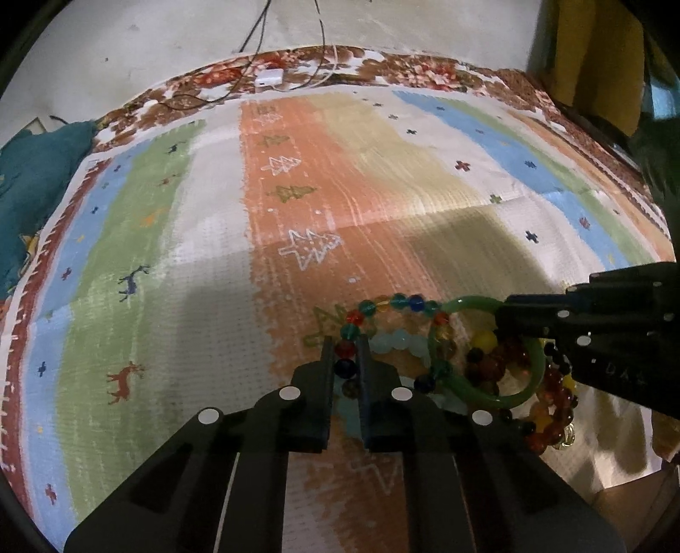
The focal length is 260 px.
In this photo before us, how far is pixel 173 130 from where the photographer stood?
348 mm

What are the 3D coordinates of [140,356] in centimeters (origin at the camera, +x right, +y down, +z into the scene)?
(-12.6, 4.6, 12.0)

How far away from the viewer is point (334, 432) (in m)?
0.107

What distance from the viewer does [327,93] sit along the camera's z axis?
1.382 feet

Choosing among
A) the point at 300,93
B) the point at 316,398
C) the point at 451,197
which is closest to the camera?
the point at 316,398

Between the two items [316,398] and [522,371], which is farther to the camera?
[522,371]

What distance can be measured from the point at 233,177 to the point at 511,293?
26.7 centimetres

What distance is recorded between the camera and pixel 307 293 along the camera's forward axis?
155 mm

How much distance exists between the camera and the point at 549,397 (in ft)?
0.362

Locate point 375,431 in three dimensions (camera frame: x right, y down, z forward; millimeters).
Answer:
(9, 42, 65)

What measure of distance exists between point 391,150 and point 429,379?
255 mm

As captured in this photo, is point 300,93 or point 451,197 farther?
point 300,93

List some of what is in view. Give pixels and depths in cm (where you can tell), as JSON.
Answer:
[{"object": "floral sheet", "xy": [425, 72], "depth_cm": 57.1}, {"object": "teal cushion", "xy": [38, 170]}, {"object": "pale blue bead bracelet", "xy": [395, 340]}, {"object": "striped mat", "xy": [213, 238], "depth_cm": 17.9}, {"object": "multicoloured bead bracelet", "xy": [395, 304]}, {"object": "red-brown bead necklace", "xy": [557, 396]}]

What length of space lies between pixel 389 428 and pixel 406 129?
37.3cm

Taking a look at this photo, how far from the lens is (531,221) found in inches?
8.11

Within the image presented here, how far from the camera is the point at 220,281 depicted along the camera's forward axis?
157 millimetres

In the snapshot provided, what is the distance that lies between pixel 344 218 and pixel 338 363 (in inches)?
4.60

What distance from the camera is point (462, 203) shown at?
216 millimetres
